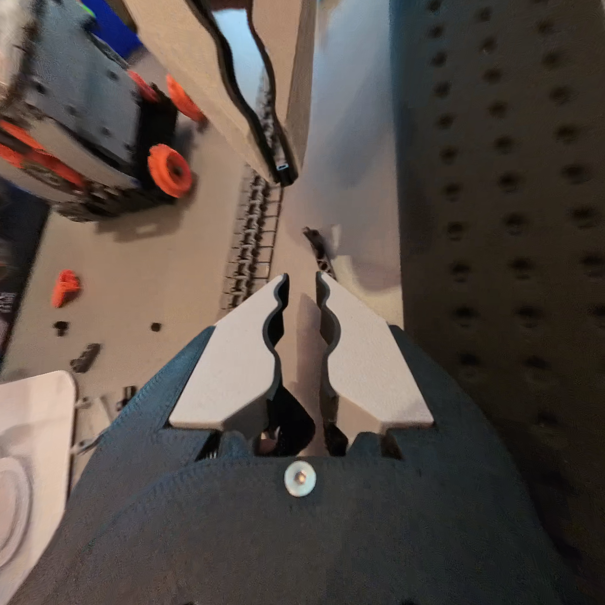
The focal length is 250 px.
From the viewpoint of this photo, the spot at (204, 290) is 0.20 m away.
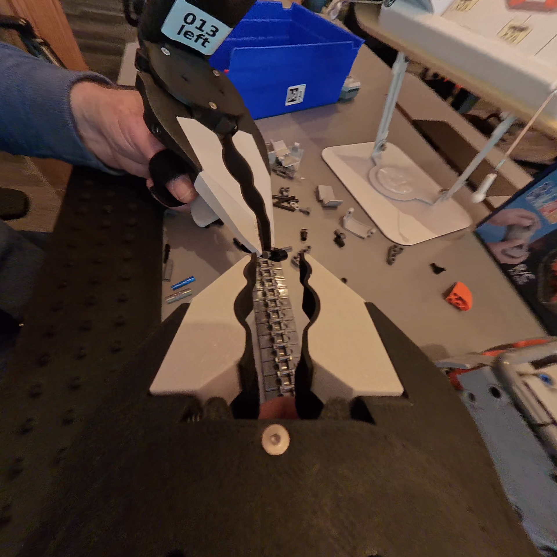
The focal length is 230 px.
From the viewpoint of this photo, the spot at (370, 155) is 0.41 m away.
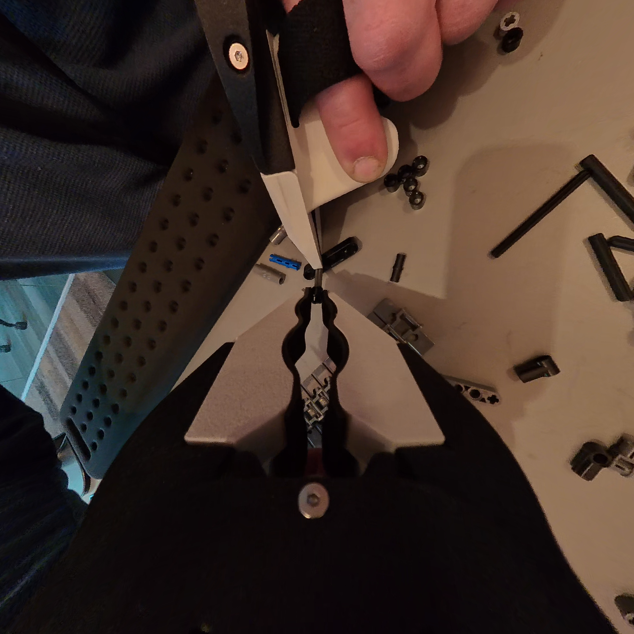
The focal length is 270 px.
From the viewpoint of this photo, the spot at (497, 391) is 0.14 m away.
